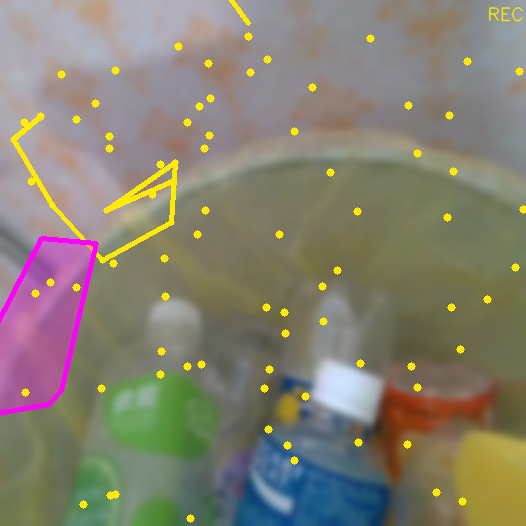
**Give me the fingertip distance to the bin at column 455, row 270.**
161 mm.

